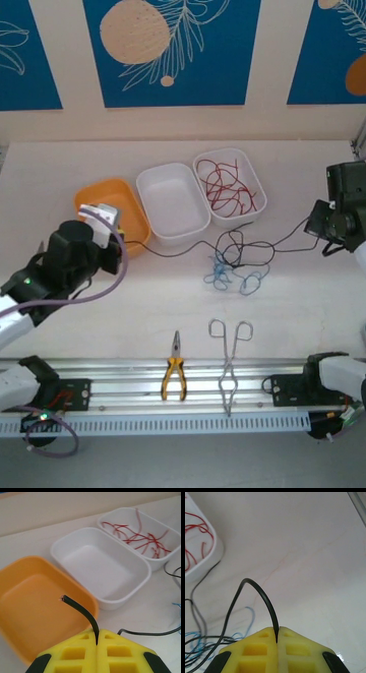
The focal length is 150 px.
1. Please tell me the depth of the surface at (100, 558) as seen from the camera. Give it in mm. Digits only.
445
2. Report the depth value at the surface at (135, 622). Give it in mm. Digits only.
331
3. What's the depth to the surface at (18, 517)? Give it in mm. Digits only.
496
